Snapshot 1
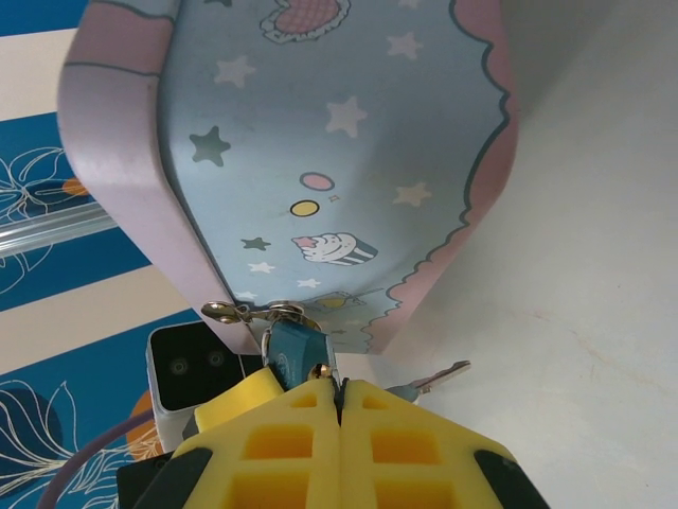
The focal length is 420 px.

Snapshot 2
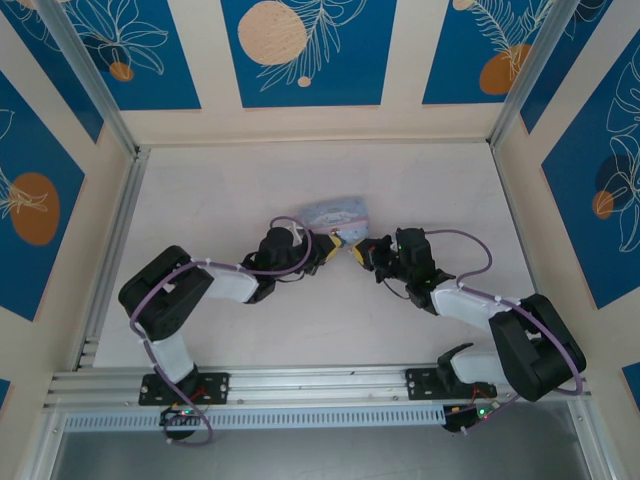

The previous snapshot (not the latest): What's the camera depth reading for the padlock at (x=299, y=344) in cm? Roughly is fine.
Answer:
approx. 12 cm
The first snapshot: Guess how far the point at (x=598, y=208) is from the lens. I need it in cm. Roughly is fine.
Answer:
approx. 14 cm
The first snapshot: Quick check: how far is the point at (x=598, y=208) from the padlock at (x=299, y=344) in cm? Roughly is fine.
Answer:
approx. 11 cm
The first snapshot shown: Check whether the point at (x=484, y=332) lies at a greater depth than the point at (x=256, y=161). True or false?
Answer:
true
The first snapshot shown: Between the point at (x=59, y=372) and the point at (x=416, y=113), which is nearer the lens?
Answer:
the point at (x=416, y=113)
